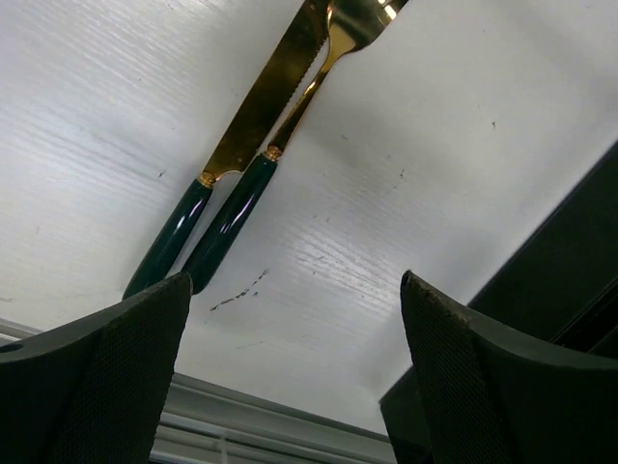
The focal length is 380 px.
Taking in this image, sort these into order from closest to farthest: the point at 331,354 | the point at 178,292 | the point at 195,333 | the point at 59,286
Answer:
the point at 178,292, the point at 59,286, the point at 195,333, the point at 331,354

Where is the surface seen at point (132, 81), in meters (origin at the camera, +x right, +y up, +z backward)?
(-0.070, 0.061, -0.150)

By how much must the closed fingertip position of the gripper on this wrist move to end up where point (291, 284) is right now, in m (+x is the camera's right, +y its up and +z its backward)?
(-0.004, -0.010, -0.058)

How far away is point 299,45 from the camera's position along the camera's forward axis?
15.2 cm

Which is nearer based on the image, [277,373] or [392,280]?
[392,280]

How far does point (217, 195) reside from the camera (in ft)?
0.582

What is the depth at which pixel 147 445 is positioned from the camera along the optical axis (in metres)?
0.111

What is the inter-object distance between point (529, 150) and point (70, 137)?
21.2 centimetres

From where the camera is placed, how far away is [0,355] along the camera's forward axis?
0.071 meters

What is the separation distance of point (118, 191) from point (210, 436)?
0.180m

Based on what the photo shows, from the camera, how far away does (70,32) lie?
140mm

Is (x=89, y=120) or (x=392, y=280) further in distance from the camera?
(x=392, y=280)

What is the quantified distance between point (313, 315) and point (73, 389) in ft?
0.500

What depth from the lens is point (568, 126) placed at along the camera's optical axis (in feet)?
0.604

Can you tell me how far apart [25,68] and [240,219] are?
0.101 metres

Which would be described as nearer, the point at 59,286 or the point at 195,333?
the point at 59,286

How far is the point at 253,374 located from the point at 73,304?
10.9cm

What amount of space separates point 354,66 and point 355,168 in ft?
0.148

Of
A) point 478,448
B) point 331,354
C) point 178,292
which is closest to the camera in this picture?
point 478,448

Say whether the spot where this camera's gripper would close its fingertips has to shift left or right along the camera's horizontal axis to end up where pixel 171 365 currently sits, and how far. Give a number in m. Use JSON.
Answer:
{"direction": "left", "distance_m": 0.041}

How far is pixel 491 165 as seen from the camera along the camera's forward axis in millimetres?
189

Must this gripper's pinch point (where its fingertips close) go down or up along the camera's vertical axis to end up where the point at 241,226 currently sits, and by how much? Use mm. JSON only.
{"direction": "up", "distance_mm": 21}

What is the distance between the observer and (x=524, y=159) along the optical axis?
0.622 feet

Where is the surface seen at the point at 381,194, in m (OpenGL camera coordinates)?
(0.036, 0.020, -0.189)

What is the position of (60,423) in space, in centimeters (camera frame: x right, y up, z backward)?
(-4.8, -3.6, -7.3)

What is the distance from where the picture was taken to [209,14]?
0.143m

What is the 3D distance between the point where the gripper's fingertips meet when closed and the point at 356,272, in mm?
68
